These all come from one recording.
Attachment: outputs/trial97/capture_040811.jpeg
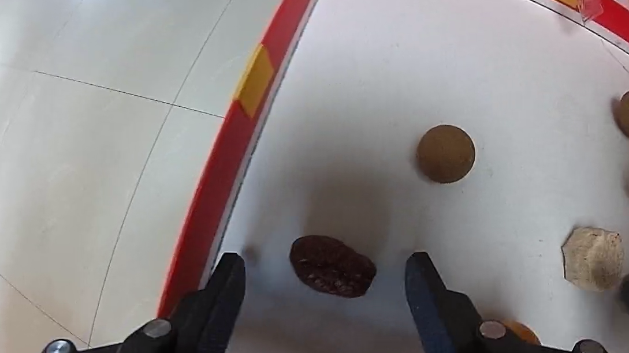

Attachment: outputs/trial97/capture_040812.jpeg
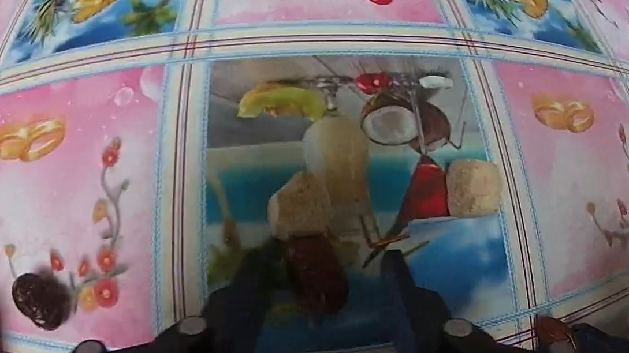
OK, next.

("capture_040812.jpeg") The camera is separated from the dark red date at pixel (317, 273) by 13 cm.
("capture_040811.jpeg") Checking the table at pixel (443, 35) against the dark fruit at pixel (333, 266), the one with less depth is the dark fruit.
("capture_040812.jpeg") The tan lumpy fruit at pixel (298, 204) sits 14 cm from the camera.
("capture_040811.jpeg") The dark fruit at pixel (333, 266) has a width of 2 cm.
